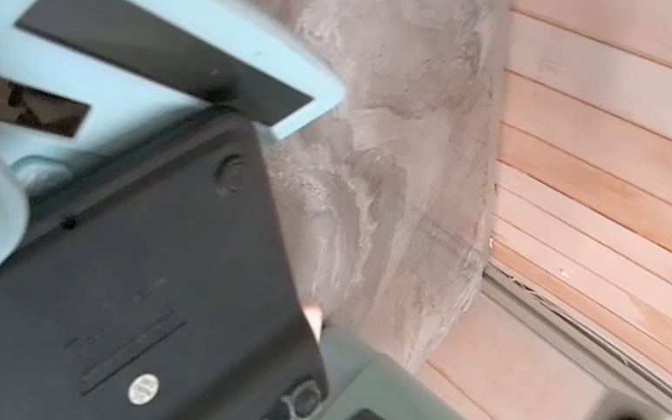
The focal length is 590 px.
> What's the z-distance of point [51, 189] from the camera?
138 millimeters.
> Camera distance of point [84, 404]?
153 millimeters.
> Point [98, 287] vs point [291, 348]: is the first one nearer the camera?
Yes.
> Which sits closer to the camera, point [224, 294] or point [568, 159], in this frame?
Point [224, 294].
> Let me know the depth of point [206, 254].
166 millimeters.
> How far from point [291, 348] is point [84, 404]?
68 millimeters.
